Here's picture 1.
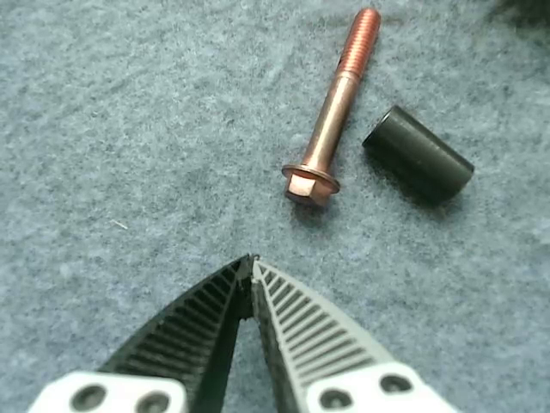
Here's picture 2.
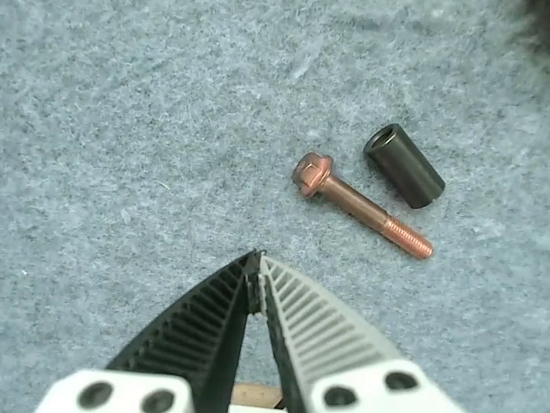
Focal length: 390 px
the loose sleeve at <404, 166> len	3.7cm
